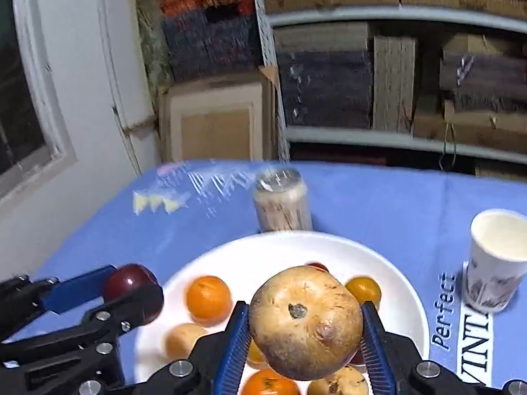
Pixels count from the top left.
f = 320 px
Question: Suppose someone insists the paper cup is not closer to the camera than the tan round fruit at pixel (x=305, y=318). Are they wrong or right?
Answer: right

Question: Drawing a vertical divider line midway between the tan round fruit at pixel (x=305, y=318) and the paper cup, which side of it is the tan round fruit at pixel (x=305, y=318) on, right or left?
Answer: left

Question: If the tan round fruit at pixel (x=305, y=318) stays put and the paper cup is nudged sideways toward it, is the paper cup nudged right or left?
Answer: left

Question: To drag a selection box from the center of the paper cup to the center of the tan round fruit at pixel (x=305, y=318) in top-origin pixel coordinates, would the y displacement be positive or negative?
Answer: positive

